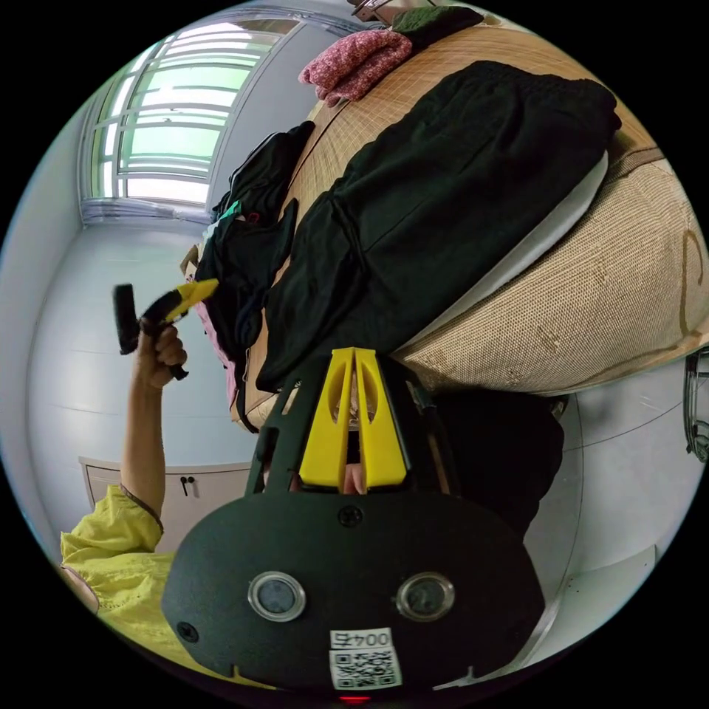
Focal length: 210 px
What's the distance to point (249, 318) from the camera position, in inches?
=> 25.7 in.
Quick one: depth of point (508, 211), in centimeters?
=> 7.1 cm.
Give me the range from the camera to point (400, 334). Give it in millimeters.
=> 137 mm.
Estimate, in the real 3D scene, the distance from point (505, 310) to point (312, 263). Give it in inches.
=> 9.3 in.
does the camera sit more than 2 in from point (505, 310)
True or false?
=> True.
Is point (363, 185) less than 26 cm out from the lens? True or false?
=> True.
